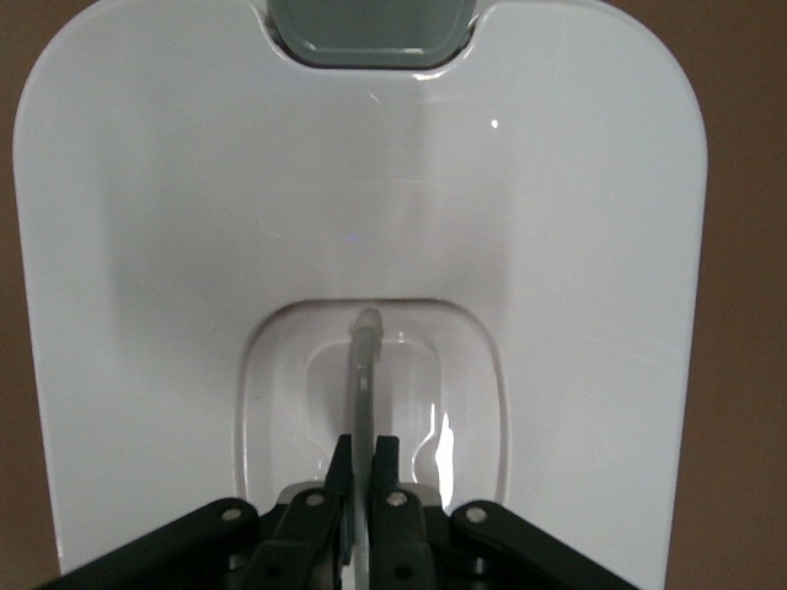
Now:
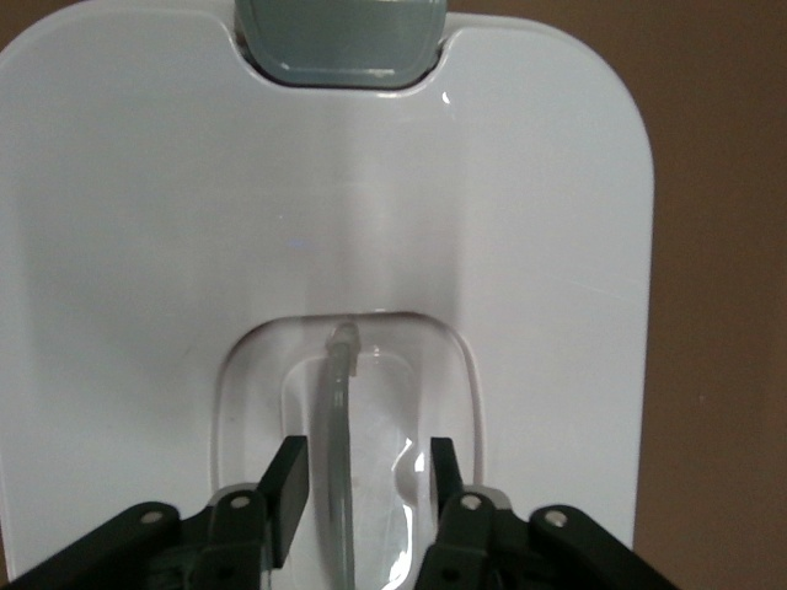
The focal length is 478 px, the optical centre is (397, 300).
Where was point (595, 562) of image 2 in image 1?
on the gripper
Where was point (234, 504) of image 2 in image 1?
on the gripper
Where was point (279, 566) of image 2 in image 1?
on the gripper
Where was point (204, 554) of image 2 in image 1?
on the gripper
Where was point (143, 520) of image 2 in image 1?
on the gripper
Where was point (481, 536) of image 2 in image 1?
on the gripper
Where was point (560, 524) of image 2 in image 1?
on the gripper
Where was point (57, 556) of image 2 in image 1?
on the gripper
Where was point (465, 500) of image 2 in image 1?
on the gripper
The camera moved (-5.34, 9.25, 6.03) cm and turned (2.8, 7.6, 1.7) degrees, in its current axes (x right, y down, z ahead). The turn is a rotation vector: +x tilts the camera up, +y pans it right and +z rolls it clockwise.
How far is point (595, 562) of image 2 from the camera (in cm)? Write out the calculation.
In image 1: it moves with the camera, so can't triangulate
Depth by eye ≈ 9.4 cm
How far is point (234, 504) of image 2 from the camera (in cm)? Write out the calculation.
In image 1: it moves with the camera, so can't triangulate
Depth by eye ≈ 11.7 cm
